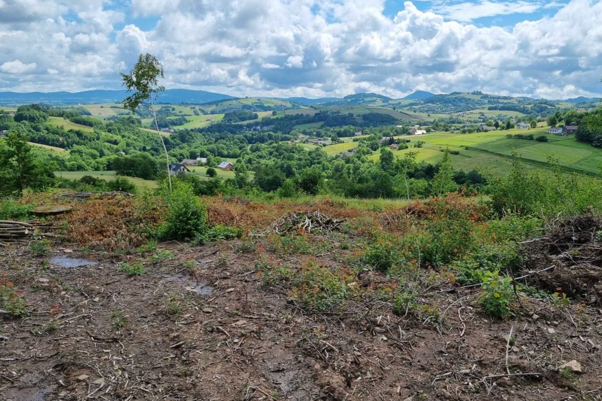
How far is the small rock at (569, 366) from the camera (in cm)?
388.1
